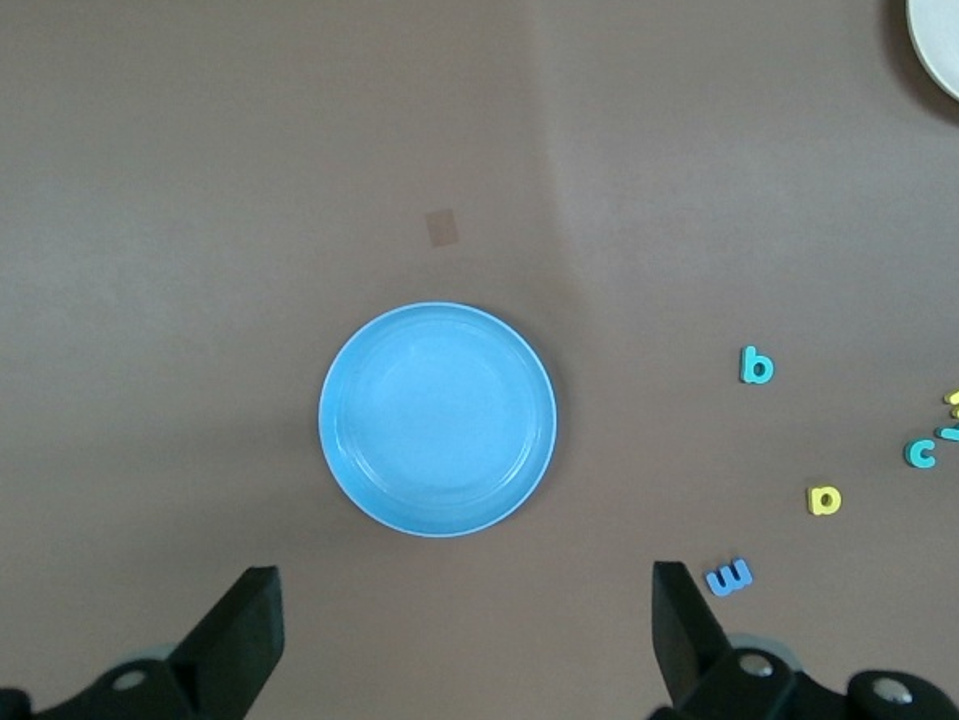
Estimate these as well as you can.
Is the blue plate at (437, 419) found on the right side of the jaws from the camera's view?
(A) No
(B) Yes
A
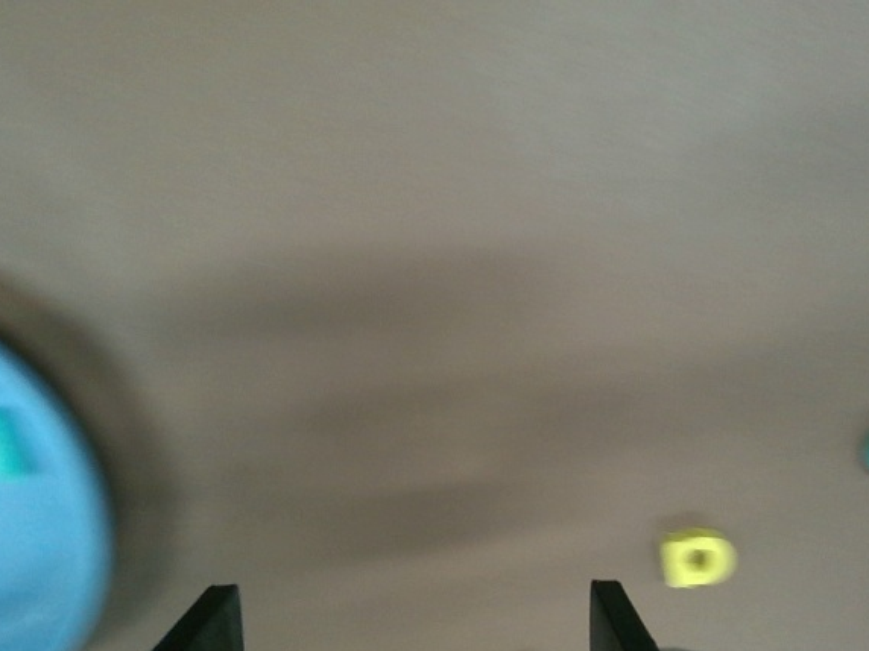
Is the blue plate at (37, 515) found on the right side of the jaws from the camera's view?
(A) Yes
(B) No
B
